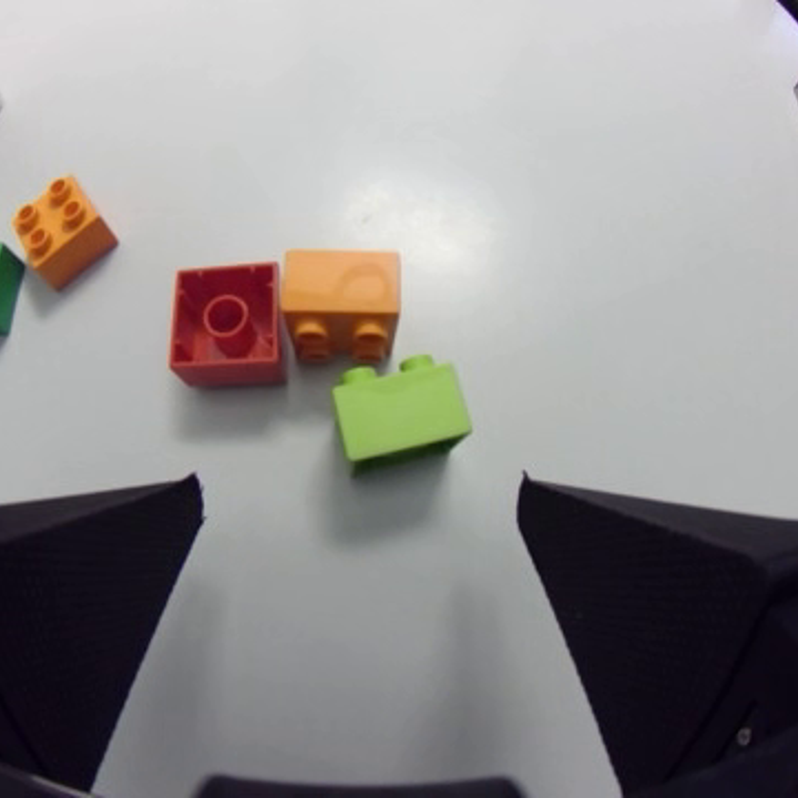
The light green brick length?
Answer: About 33 mm
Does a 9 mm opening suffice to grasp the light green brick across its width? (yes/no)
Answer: No
